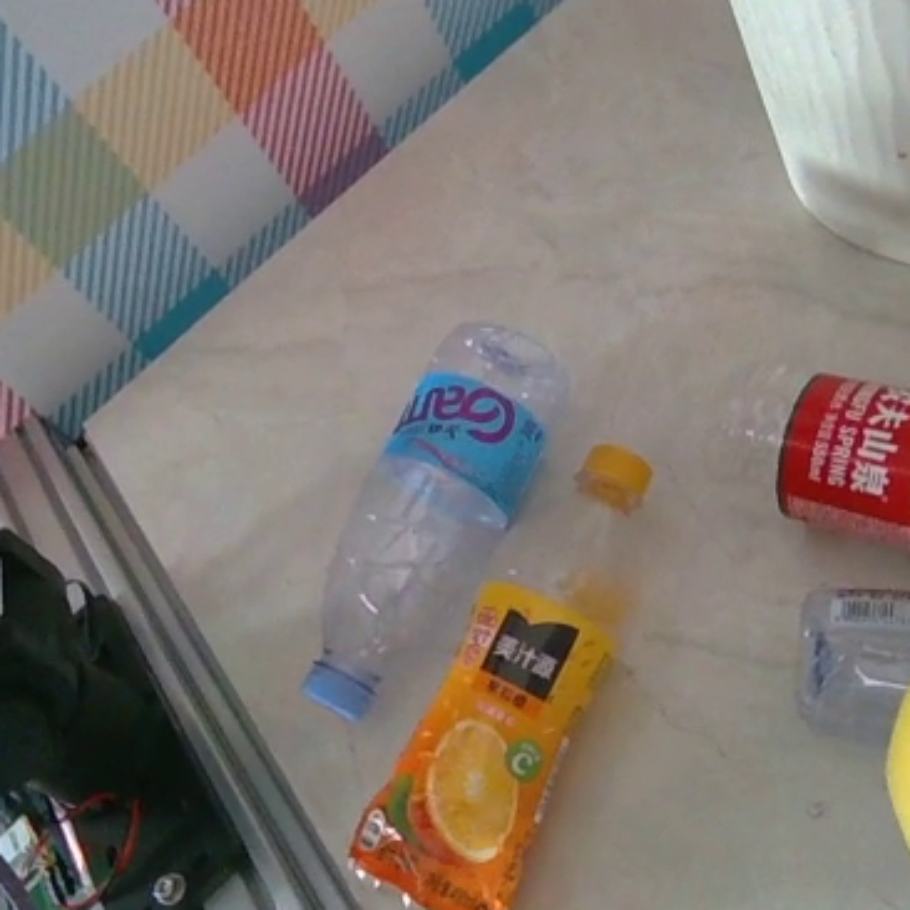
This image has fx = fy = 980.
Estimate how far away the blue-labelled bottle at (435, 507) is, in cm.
47.6
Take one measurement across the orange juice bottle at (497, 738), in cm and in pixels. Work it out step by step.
True size ≈ 20.1 cm
Opposite edges: (415, 903), (639, 456)
Size in the image = √((639 − 415)² + (903 − 456)²) = 500 px
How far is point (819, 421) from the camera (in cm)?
37.9
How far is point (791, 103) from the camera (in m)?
0.45
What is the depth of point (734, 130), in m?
0.59
